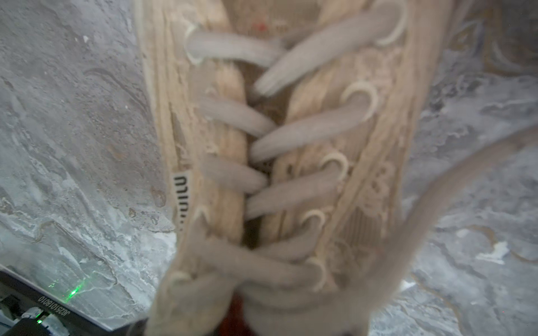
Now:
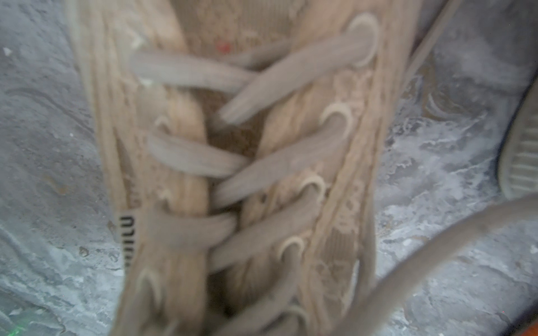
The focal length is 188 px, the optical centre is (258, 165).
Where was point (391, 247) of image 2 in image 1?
[439, 238]
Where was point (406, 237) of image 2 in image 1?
[461, 226]
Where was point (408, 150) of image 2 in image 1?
[463, 116]
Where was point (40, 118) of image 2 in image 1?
[105, 93]
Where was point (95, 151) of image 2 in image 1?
[143, 121]
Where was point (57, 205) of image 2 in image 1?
[115, 169]
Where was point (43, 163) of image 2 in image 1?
[106, 132]
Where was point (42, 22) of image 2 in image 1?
[109, 10]
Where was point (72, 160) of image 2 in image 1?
[126, 130]
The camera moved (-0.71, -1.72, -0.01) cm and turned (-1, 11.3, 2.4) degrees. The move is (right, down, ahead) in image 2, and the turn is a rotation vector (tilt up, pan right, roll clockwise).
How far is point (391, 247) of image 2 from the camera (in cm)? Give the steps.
Match in image 1: (439, 238)
Lens distortion: small
With the camera's turn undone = (439, 238) rotated by (1, -11.3, -2.4) degrees = (380, 218)
Shift in y = 218 - 247 = -29 px
Pixels from centre = 218 - 165 = 53 px
Depth = (focal length * move down - pixels from centre * move ahead) / shift = (188 * (-1.72) - 53 * (-0.01)) / (-29) = (-323.36 - (-0.53)) / (-29) = -322.83 / (-29) = 11.1 cm
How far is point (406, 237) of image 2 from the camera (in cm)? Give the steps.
Match in image 1: (461, 226)
Lens distortion: small
With the camera's turn undone = (461, 226) rotated by (1, -11.3, -2.4) degrees = (395, 206)
Shift in y = 206 - 237 = -31 px
Pixels from centre = 206 - 165 = 41 px
Depth = (focal length * move down - pixels from centre * move ahead) / shift = (188 * (-1.72) - 41 * (-0.01)) / (-31) = (-323.36 - (-0.41)) / (-31) = -322.95 / (-31) = 10.4 cm
